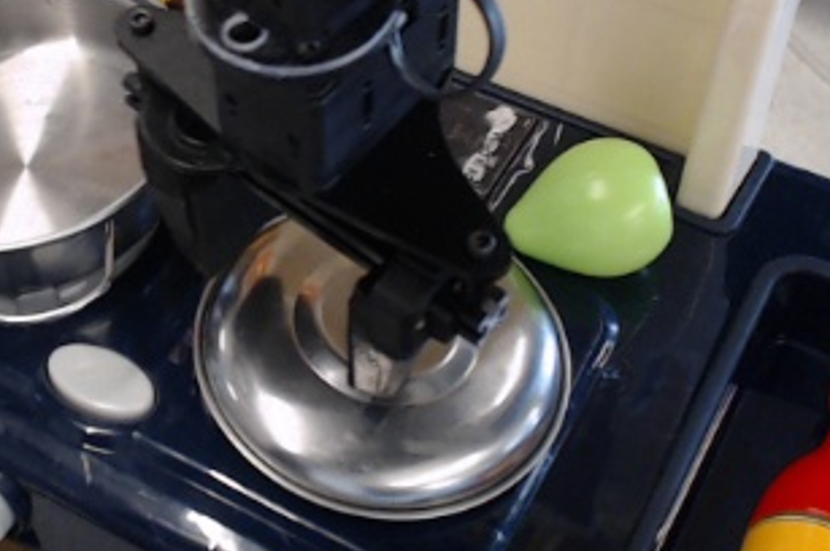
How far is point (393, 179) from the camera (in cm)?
33.0
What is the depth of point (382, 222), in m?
0.324
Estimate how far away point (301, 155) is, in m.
0.319
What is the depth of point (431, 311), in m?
0.337
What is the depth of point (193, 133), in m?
0.361
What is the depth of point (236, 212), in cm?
39.7
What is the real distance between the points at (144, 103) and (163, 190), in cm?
2.3
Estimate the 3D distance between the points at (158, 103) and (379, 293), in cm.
6.8
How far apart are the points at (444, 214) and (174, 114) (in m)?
0.069
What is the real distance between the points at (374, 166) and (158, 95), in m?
0.057
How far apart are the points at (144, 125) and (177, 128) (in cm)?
0.7
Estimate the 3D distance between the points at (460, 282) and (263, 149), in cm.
4.7
